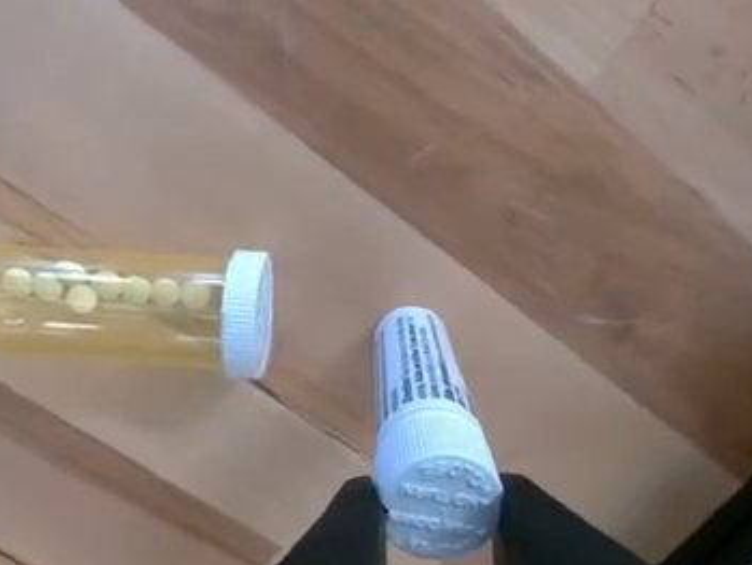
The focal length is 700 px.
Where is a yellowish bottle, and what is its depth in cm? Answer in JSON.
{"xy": [110, 307], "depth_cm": 15.7}
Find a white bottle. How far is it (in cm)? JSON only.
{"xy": [429, 425], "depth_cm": 10.5}
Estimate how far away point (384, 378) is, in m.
0.132
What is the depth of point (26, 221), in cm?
15.0
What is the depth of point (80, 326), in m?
0.159
